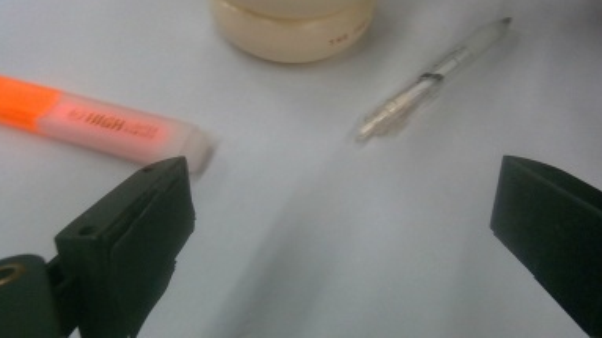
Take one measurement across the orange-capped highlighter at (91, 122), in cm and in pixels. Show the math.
Actual span: about 2.3 cm
Edges: (86, 145), (97, 101)
Apparent span = sqrt((97 - 86)^2 + (145 - 101)^2) = 45 px
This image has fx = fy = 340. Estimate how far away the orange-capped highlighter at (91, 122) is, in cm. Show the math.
Depth = focal length * actual span / apparent span = 340 * 2.3 / 45 = 17.4 cm
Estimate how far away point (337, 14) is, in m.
0.181
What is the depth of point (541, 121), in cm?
19.7
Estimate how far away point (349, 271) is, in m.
0.150
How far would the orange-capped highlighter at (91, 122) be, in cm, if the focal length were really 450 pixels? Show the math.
Depth = focal length * actual span / apparent span = 450 * 2.3 / 45 = 23.0 cm
